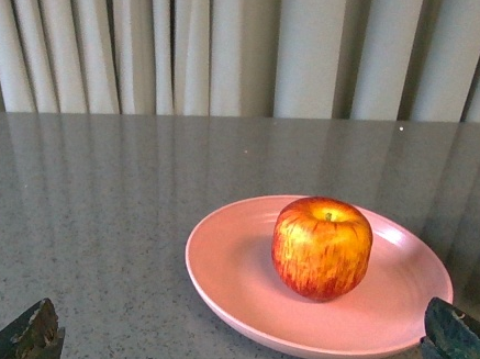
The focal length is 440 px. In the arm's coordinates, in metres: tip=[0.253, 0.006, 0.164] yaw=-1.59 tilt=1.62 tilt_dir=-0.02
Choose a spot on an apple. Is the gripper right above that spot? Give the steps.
Apple: at (323, 247)
Where the gripper would land: below the picture
Gap right in the picture ≈ 0.080 m
Gap up in the picture ≈ 0.166 m
Picture right, in the arm's axes = (cos(yaw), sin(yaw)) = (cos(-1.59), sin(-1.59)) = (-0.019, -1.000)
Picture up, in the arm's axes = (-sin(yaw), cos(yaw)) = (1.000, -0.019)
Move = gap right × picture right + gap up × picture up = 0.080 × (-0.019, -1.000) + 0.166 × (1.000, -0.019) = (0.164, -0.083) m
Target = tip + move = (0.253, 0.006) + (0.164, -0.083) = (0.417, -0.077) m
Length of the move = √(0.164² + (-0.083)²) = 0.184 m
Lined up (within 0.02 m)? 0.184 ≥ 0.02, so no
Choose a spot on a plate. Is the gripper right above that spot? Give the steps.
Plate: at (227, 261)
Where the gripper would land: below the picture
Gap right in the picture ≈ 0.024 m
Gap up in the picture ≈ 0.221 m
Picture right, in the arm's axes = (cos(yaw), sin(yaw)) = (cos(-1.59), sin(-1.59)) = (-0.019, -1.000)
Picture up, in the arm's axes = (-sin(yaw), cos(yaw)) = (1.000, -0.019)
Move = gap right × picture right + gap up × picture up = 0.024 × (-0.019, -1.000) + 0.221 × (1.000, -0.019) = (0.221, -0.028) m
Target = tip + move = (0.253, 0.006) + (0.221, -0.028) = (0.474, -0.022) m
Length of the move = √(0.221² + (-0.028)²) = 0.223 m
Lined up (within 0.02 m)? 0.223 ≥ 0.02, so no
